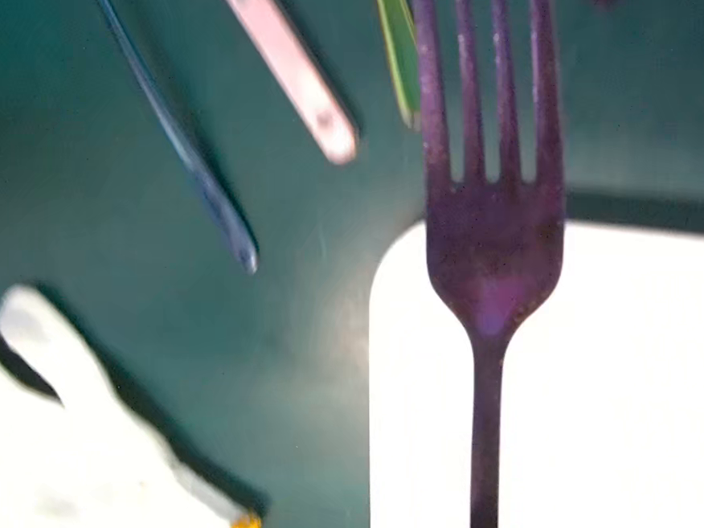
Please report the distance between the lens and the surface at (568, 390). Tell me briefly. The depth is 0.184 m.
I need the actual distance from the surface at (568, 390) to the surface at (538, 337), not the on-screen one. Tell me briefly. About 0.022 m apart.
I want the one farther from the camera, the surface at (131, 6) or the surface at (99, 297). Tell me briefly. the surface at (99, 297)
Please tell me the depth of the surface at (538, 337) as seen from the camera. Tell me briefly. About 0.184 m.
